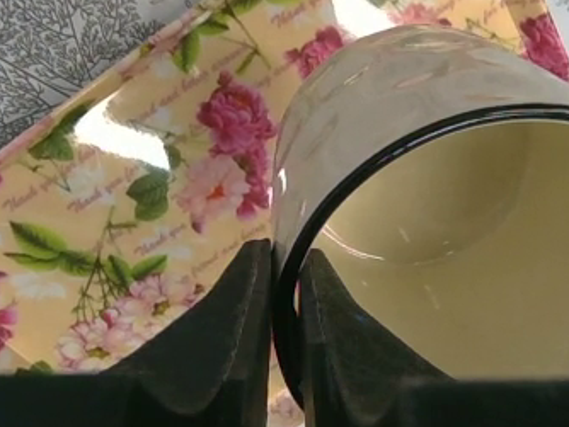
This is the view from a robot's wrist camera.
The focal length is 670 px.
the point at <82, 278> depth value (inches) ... 11.9
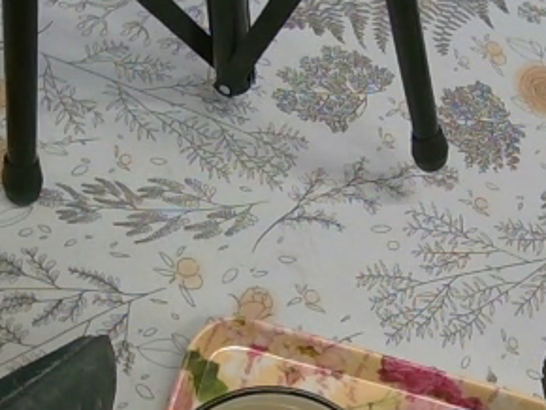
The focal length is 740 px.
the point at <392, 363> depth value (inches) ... 13.7
